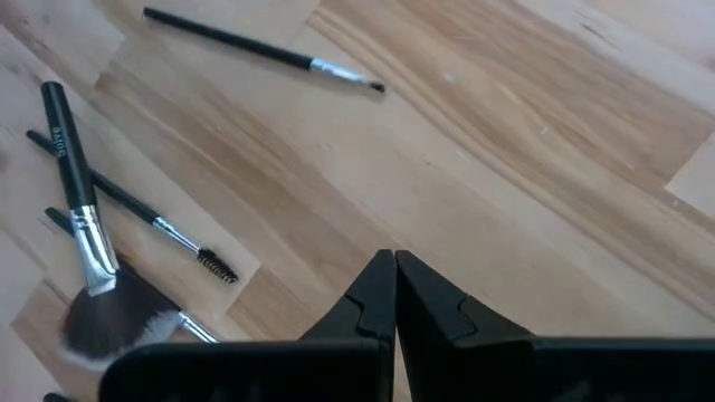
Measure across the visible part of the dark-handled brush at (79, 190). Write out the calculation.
True size ≈ 11.6 cm
Opposite edges: (52, 81), (105, 290)
Apparent size = sqrt((105 - 52)^2 + (290 - 81)^2) = 216 px
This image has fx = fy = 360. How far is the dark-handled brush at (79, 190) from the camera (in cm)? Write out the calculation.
Distance = focal length * true size / apparent size = 360 * 11.6 / 216 = 19.3 cm
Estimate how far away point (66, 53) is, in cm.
20.9
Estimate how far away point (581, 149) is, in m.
0.147
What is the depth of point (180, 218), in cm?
18.7
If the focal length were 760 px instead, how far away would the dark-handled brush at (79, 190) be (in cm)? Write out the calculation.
Distance = focal length * true size / apparent size = 760 * 11.6 / 216 = 40.8 cm
